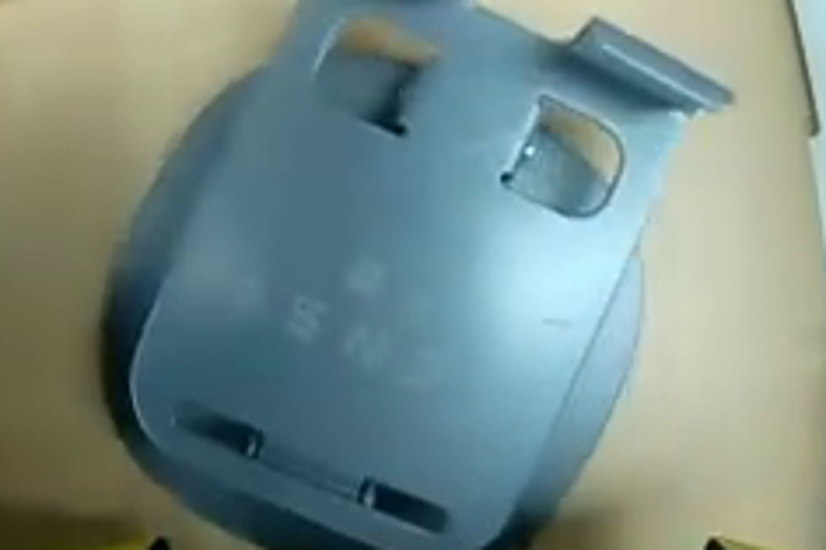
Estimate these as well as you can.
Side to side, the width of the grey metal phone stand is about 9 centimetres.
